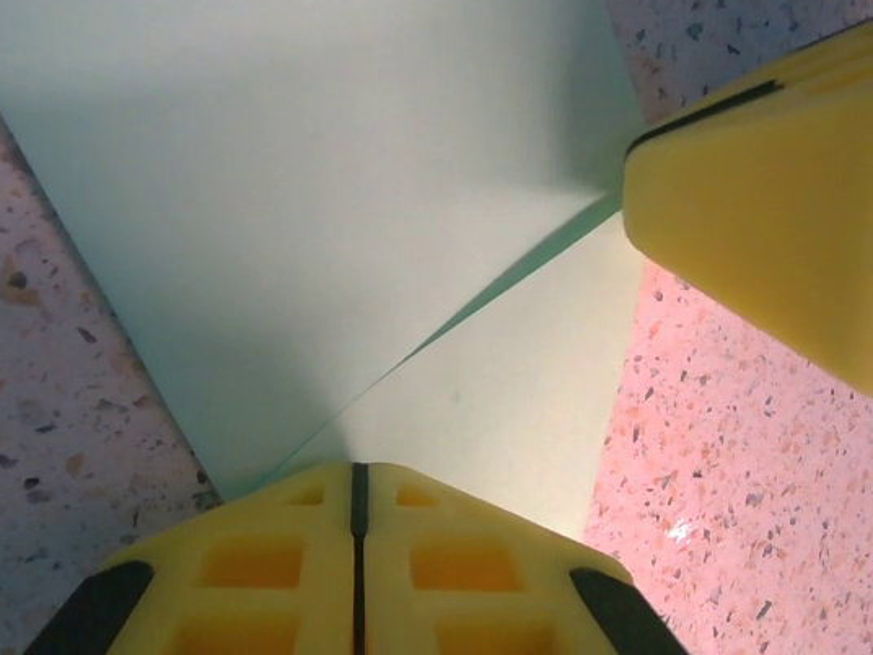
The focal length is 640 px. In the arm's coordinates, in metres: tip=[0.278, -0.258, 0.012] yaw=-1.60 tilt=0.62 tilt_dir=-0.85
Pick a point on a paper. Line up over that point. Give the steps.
Paper: pixel (321, 150)
Going straight down, the gripper lands at: (349, 487)
Error right in the image ≈ -0.004 m
Error up in the image ≈ 0.051 m
Image right, in the arm's axes = (cos(yaw), sin(yaw)) = (cos(-1.60), sin(-1.60)) = (-0.029, -1.000)
Image up, in the arm's axes = (-sin(yaw), cos(yaw)) = (1.000, -0.029)
Move = error right * image right + error up * image up = -0.004 * (-0.029, -1.000) + 0.051 * (1.000, -0.029) = (0.051, 0.003) m
New position = tip + move = (0.278, -0.258) + (0.051, 0.003) = (0.329, -0.255) m
Length of the move = sqrt(0.051^2 + 0.003^2) = 0.051 m
Already lined up (within 0.02 m)? 0.051 >= 0.02, so no
